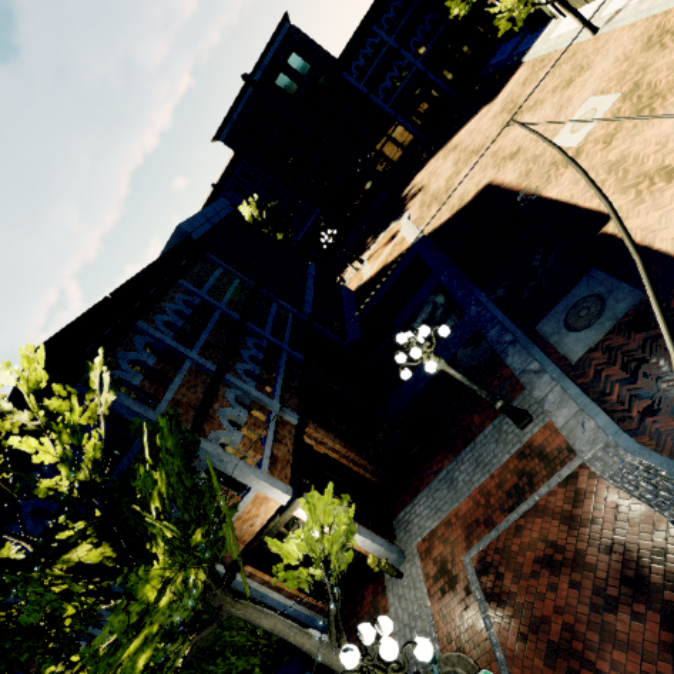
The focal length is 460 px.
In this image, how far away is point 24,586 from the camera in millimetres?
4926

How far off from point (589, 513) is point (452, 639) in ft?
12.0

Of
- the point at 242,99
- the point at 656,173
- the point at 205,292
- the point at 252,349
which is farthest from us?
the point at 242,99

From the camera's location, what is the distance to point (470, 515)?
10615 millimetres

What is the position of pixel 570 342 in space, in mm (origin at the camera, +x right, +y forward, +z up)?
(5467, 11081, -102)

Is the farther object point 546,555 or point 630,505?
point 546,555

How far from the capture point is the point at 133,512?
25.5 ft

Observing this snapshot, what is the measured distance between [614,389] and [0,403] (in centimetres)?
1055

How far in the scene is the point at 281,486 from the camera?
1070 cm

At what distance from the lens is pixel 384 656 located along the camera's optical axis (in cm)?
561

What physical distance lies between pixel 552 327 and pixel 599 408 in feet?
10.4

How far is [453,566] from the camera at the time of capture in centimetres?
1022

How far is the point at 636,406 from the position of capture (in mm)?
8791

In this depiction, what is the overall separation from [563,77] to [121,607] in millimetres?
24693

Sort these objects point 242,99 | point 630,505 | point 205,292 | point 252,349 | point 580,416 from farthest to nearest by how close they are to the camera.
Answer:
point 242,99, point 205,292, point 252,349, point 580,416, point 630,505

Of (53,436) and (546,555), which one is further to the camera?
(546,555)

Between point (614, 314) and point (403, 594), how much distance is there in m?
7.97

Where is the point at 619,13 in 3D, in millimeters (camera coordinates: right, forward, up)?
(11570, 18881, 13380)

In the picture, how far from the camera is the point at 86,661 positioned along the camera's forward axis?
5278mm

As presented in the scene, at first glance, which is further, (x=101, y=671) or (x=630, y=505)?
(x=630, y=505)

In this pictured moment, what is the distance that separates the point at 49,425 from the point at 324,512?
4757mm

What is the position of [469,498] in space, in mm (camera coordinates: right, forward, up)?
(3034, 10944, -3706)

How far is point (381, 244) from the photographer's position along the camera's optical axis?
31.4 meters
